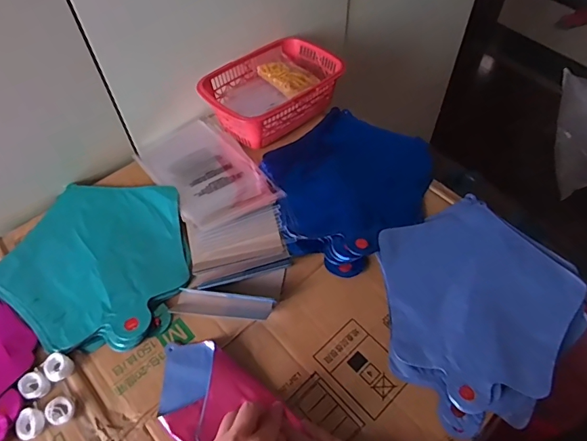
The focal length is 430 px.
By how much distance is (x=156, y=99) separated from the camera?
27.83 inches

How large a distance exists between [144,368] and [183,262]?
5.24 inches

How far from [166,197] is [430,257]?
0.369 metres

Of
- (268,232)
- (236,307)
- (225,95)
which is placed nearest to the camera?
(236,307)

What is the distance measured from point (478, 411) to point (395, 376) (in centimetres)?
8.9

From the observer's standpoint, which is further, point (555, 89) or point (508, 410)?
point (555, 89)

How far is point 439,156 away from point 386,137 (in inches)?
17.97

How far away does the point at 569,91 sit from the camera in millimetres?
2004

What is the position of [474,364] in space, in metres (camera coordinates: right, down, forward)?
(0.199, 0.157, 0.477)

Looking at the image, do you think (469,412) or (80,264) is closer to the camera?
(469,412)

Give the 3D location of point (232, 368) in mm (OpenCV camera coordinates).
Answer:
(-66, 161, 475)

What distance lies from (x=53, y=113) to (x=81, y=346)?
0.348 metres

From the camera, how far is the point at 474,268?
55.4 centimetres

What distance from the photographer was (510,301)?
53.0 centimetres

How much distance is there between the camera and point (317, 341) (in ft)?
1.643

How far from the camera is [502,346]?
19.39 inches

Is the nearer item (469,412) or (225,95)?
(469,412)

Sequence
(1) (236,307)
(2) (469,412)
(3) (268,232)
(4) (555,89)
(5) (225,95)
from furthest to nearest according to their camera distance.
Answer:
(4) (555,89), (5) (225,95), (3) (268,232), (1) (236,307), (2) (469,412)

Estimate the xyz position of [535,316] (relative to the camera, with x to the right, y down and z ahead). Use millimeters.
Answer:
(289, 115, 519)

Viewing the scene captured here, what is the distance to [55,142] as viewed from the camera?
0.646m

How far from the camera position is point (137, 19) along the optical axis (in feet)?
2.144

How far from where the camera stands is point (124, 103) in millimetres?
683

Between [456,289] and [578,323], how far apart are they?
0.154m
